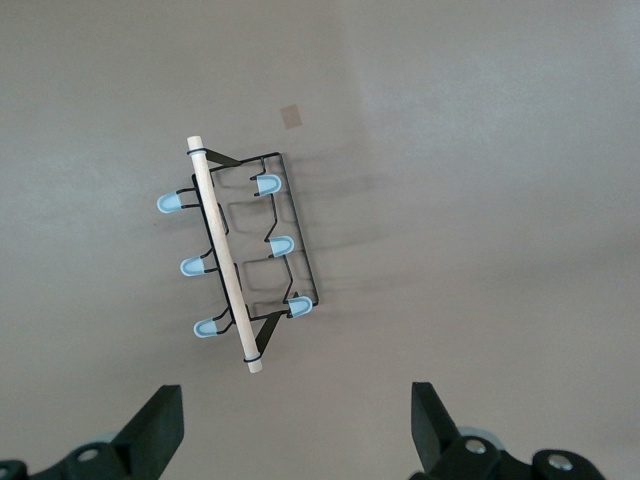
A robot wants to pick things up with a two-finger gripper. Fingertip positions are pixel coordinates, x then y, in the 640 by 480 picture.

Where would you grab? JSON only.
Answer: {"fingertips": [[197, 246], [203, 278]]}

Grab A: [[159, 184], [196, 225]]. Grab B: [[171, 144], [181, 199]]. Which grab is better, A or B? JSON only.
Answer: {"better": "A", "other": "finger_hits_object"}

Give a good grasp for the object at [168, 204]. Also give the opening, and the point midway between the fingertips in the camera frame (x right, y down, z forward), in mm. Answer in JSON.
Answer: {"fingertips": [[176, 185], [182, 219]], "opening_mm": 38, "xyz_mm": [-162, -47, 436]}

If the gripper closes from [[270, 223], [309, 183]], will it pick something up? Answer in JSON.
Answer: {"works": false, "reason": "misses"}

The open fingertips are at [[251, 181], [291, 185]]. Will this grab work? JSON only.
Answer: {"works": true}

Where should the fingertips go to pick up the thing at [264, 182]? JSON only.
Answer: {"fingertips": [[268, 166], [275, 202]]}

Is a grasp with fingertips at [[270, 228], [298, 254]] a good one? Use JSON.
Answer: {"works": true}

